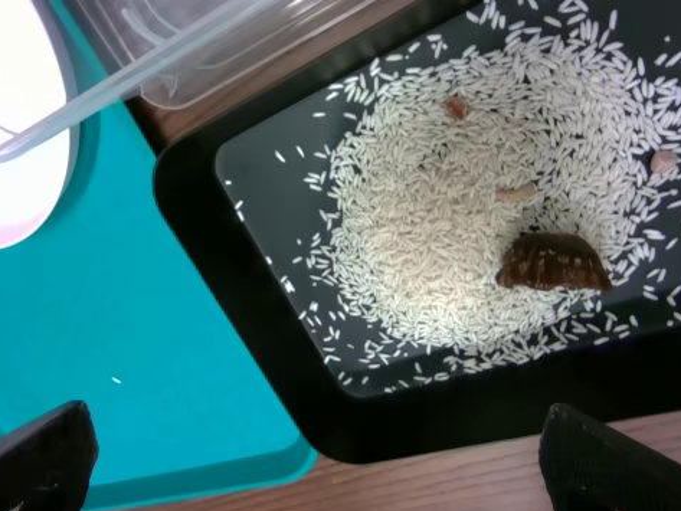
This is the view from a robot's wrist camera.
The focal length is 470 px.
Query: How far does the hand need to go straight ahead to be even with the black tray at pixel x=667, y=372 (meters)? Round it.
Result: about 0.10 m
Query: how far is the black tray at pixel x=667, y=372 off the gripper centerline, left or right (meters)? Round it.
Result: right 0.16 m
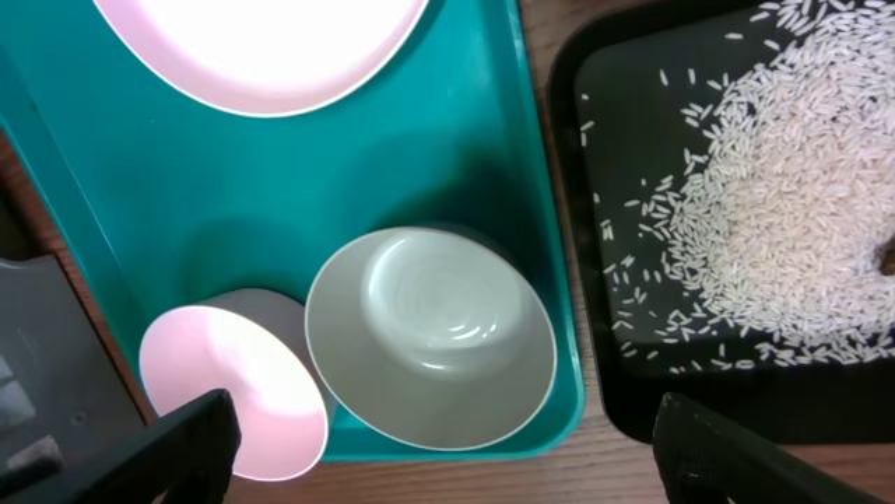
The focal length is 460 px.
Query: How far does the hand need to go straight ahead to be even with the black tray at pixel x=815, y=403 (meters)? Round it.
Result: about 0.10 m
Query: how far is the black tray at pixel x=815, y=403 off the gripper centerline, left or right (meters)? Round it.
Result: right 0.18 m
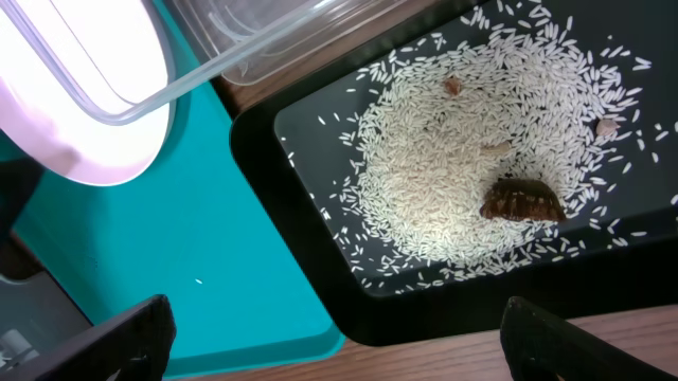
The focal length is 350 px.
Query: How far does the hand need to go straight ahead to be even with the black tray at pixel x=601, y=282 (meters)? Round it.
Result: about 0.10 m
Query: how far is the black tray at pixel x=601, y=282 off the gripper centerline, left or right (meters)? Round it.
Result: right 0.16 m
